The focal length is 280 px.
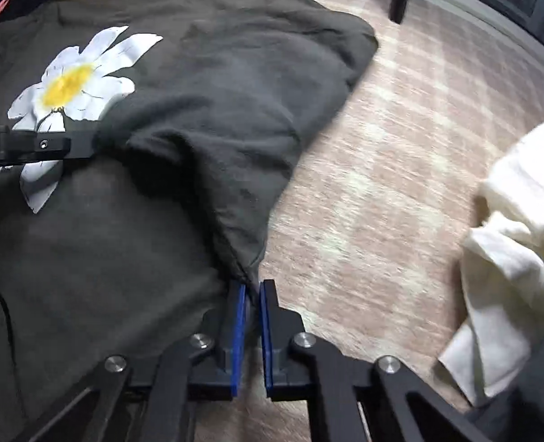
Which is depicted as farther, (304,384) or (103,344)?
(103,344)

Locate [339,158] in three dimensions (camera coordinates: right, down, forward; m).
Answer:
(0.034, -0.031, 0.135)

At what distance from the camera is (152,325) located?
0.362ft

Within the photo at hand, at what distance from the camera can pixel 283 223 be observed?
0.125 metres

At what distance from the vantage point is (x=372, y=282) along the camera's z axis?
11.4 centimetres

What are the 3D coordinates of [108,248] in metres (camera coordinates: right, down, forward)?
(-0.083, 0.015, 0.123)

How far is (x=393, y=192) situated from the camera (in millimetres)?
128

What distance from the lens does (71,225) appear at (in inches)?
5.03

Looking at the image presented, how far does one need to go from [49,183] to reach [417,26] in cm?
33.1

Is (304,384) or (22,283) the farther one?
(22,283)

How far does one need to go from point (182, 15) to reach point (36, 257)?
233 mm

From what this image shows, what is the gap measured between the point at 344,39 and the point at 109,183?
0.176m

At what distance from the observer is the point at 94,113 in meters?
0.156

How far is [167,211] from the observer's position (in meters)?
0.131

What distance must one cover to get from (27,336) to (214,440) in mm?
125

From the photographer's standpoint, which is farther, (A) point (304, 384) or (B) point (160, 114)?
(B) point (160, 114)

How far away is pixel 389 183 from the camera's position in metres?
0.129

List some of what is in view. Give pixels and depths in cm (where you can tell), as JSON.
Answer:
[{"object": "dark grey T-shirt", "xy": [206, 64], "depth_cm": 14.4}, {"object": "crumpled white garment", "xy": [529, 229]}]
